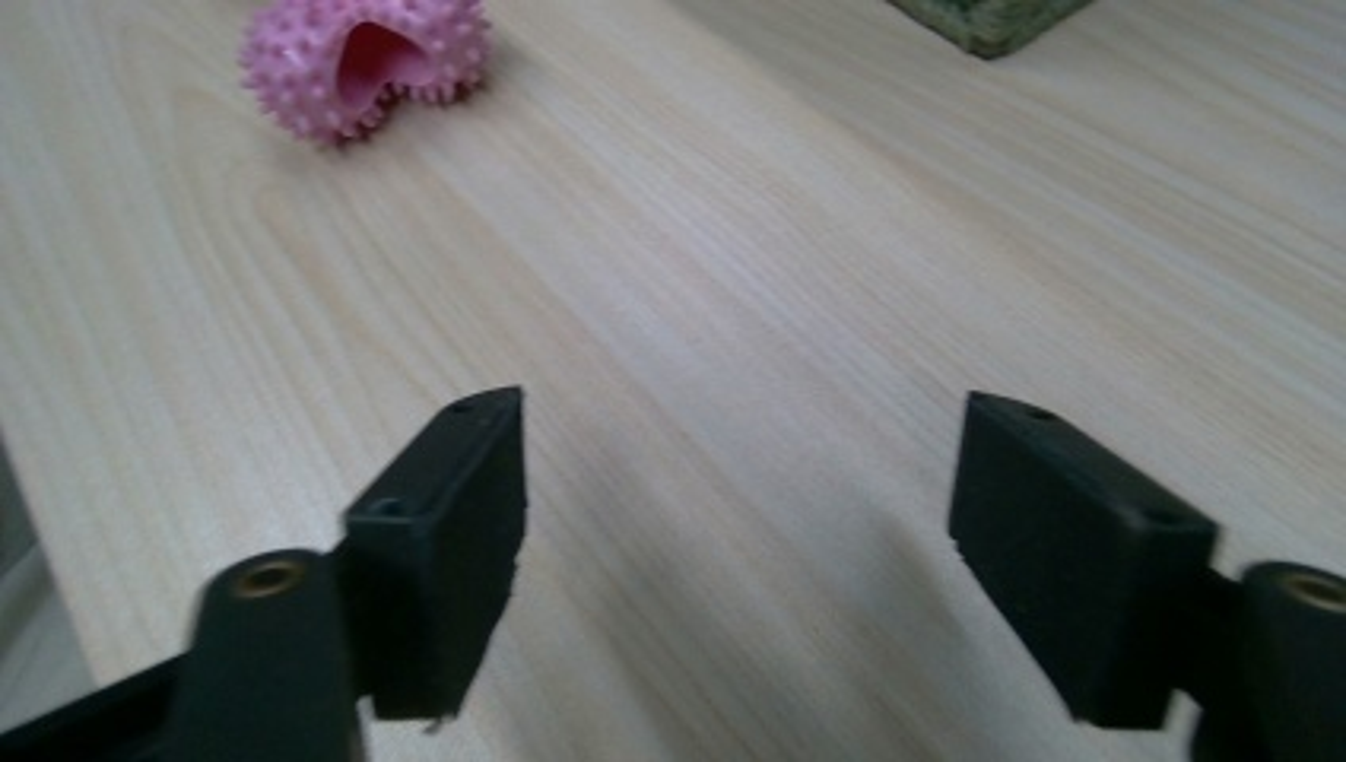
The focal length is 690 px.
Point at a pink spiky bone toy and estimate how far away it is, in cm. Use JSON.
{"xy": [338, 55], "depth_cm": 15.3}
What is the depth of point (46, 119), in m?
0.191
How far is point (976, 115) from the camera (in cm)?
16.3
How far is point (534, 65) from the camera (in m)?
0.185
